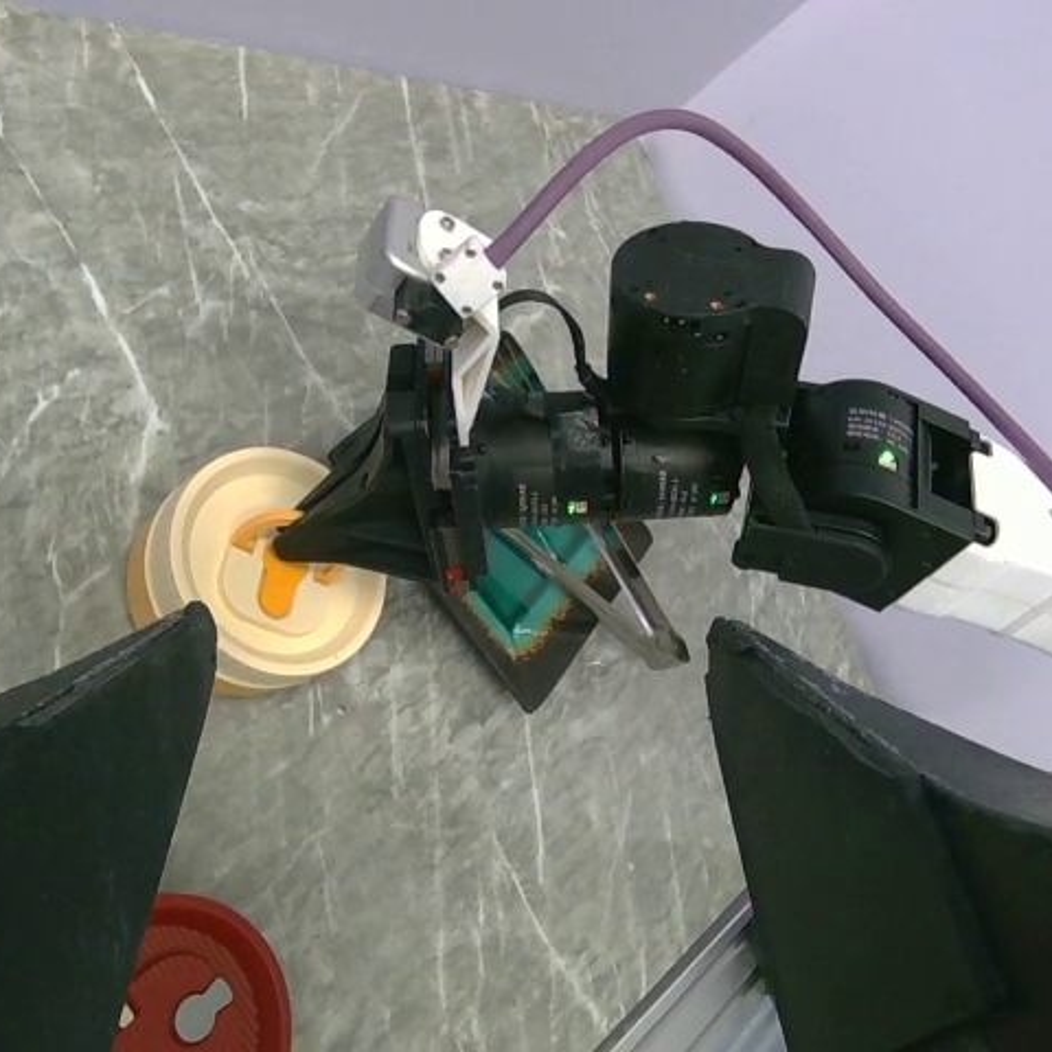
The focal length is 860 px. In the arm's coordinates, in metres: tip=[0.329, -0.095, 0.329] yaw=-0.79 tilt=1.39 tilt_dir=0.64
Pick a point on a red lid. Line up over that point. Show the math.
Red lid: pixel (211, 985)
Spot straight below the gripper: (36, 818)
Error right in the picture ≈ 0.065 m
Error up in the picture ≈ -0.063 m
Picture right, in the arm's axes = (cos(yaw), sin(yaw)) = (cos(-0.79), sin(-0.79)) = (0.704, -0.710)
Picture up, in the arm's axes = (-sin(yaw), cos(yaw)) = (0.710, 0.704)
Move = error right × picture right + error up × picture up = 0.065 × (0.704, -0.710) + (-0.063) × (0.710, 0.704) = (0.001, -0.091) m
New position = tip + move = (0.329, -0.095) + (0.001, -0.091) = (0.330, -0.186) m
Length of the move = √(0.001² + (-0.091)²) = 0.091 m
Already lined up (within 0.02 m)? 0.091 ≥ 0.02, so no
